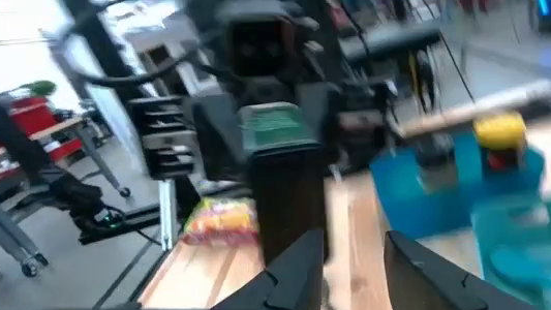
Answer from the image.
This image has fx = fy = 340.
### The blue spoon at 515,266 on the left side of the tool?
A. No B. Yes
A

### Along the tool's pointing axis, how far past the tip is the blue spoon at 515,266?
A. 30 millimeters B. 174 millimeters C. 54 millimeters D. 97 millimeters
B

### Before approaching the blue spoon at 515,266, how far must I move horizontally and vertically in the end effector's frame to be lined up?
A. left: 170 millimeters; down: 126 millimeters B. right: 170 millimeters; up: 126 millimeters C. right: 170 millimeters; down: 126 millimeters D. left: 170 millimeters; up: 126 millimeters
C

